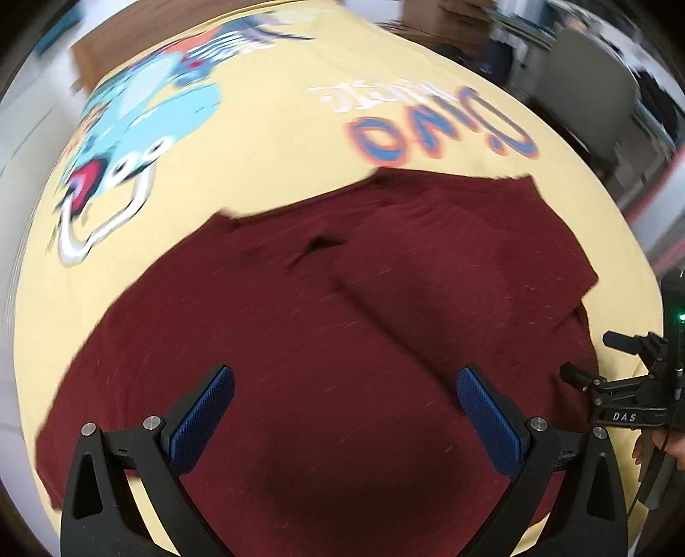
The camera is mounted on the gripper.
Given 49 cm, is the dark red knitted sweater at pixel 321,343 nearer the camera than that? Yes.
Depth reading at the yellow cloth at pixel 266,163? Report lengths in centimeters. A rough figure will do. 30
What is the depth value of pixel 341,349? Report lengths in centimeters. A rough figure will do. 21
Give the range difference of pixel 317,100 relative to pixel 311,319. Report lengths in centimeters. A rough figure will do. 15
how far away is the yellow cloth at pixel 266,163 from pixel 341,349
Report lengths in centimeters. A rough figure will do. 25
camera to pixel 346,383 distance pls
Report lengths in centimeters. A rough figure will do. 20
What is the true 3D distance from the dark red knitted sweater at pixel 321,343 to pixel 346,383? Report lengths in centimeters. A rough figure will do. 4
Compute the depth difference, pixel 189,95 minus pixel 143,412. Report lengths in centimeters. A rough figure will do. 25
